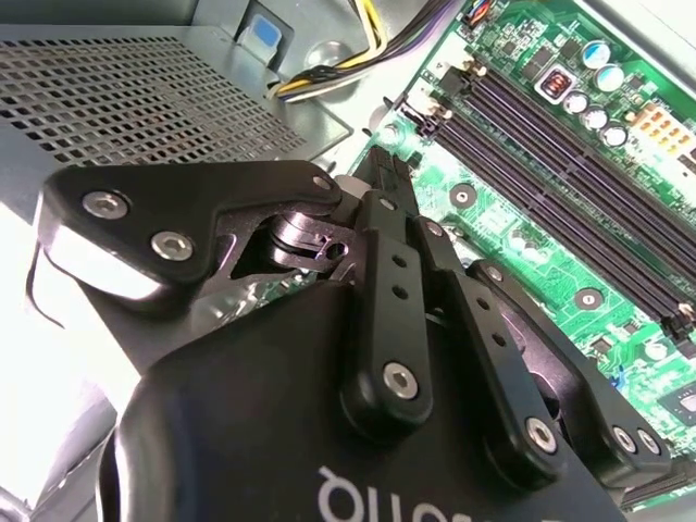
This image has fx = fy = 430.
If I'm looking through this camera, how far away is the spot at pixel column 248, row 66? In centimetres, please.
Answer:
About 19.8 centimetres.
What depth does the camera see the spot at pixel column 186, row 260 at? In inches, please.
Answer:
About 3.0 inches.
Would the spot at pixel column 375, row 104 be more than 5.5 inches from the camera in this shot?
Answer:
Yes.
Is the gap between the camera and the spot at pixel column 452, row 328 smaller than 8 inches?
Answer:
Yes.
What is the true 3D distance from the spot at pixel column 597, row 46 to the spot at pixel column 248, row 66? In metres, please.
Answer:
About 0.143 metres.
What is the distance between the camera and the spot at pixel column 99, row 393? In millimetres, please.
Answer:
About 130 millimetres.
